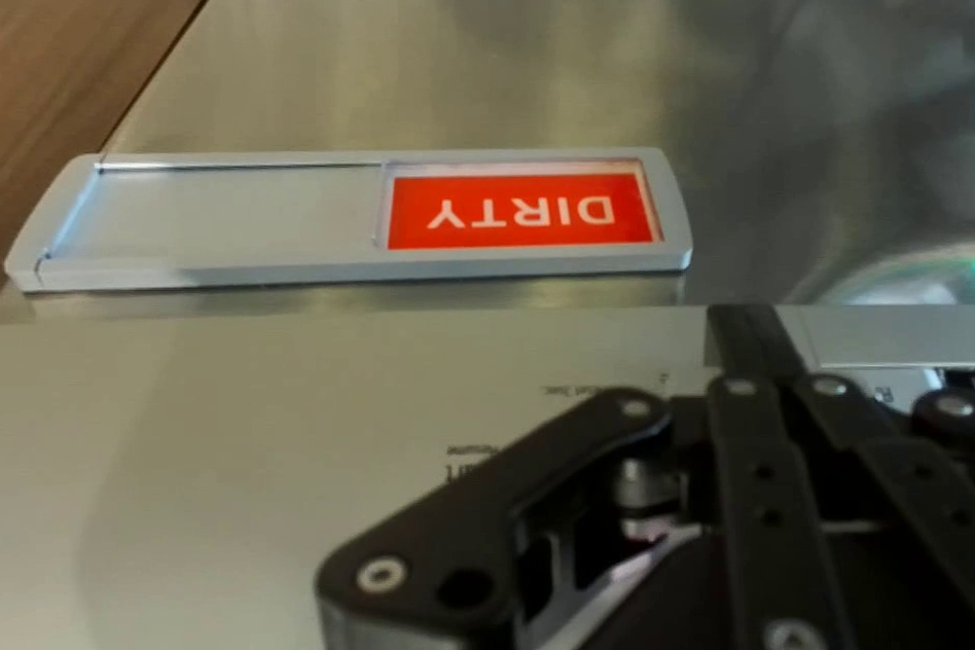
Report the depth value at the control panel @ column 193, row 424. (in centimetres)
It's roughly 16.4 cm from the lens.
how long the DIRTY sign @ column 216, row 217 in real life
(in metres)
Looks like 0.178 m.
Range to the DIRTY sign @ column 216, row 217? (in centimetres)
Close to 20.9 cm.
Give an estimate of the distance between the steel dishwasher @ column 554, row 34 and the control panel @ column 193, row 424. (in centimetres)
Approximately 22.3 cm.
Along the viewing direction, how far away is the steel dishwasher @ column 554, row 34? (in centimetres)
Roughly 32.5 cm from the viewpoint.
